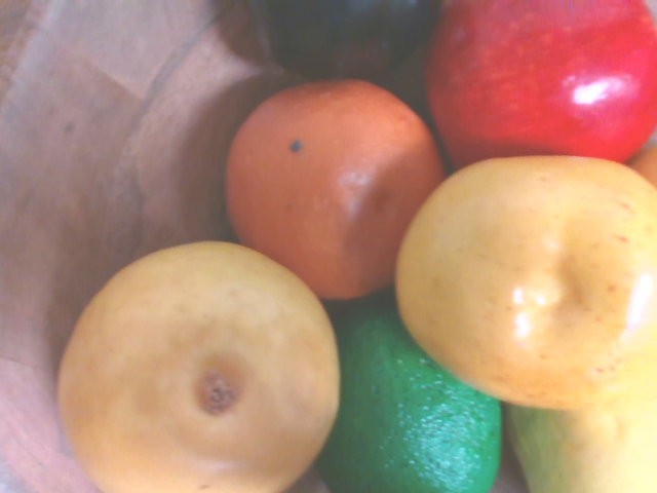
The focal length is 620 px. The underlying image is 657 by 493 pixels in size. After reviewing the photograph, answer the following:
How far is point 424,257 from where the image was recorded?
16.8cm

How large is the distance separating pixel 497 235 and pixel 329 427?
71mm

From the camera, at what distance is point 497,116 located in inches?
6.97

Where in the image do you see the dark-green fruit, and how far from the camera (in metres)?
(411, 411), 0.183 metres

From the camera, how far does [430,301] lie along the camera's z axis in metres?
0.166

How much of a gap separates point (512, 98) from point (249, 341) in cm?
9.8

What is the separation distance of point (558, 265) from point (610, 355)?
2.4 cm

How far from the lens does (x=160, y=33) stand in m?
0.194

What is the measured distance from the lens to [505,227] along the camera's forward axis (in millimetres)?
156

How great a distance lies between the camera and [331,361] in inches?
6.92

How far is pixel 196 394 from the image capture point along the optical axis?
0.508 feet

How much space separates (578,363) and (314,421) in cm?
6.9

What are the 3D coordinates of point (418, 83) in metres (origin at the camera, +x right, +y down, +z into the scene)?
(0.030, -0.053, 0.212)

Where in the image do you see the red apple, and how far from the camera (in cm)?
[538, 76], 17.1 cm

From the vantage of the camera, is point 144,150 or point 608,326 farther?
point 144,150

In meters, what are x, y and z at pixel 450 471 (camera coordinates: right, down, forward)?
(0.035, 0.067, 0.182)

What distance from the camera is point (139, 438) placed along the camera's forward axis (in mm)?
153
